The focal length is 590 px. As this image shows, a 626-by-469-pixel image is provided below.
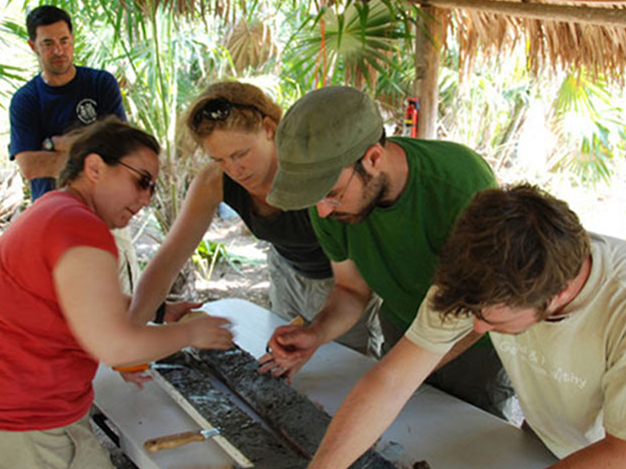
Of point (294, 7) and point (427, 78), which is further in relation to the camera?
point (427, 78)

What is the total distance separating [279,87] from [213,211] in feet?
10.8

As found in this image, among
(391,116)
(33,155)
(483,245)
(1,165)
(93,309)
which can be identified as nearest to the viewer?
(483,245)

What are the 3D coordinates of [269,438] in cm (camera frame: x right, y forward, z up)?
(-12, 166, -57)

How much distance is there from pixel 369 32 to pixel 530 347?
2.74 metres

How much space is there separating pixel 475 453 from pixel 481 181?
30.1 inches

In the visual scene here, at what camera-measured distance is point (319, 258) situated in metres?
2.48

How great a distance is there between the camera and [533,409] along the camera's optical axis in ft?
4.97

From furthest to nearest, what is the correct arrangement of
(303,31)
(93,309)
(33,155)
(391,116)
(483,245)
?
(391,116) → (303,31) → (33,155) → (93,309) → (483,245)

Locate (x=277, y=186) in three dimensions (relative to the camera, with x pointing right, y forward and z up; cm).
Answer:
(-9, 153, 13)

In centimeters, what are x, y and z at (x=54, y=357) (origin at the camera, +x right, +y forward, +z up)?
(-67, 156, -32)

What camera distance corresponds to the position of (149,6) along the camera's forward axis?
333 centimetres

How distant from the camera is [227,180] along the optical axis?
2.20 m

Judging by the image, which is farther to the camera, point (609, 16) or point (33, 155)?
point (33, 155)

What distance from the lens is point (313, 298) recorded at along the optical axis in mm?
2644

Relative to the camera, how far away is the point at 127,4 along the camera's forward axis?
3.29m

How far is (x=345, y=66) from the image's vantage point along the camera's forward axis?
3879 millimetres

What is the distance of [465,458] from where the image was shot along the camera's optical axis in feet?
5.12

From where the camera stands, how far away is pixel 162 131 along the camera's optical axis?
15.2 feet

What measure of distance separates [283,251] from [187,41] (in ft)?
13.3

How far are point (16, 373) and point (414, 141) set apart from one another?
1.28 metres

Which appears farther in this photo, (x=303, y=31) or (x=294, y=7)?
(x=303, y=31)

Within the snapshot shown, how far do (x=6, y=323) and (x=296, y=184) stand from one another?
2.60 feet
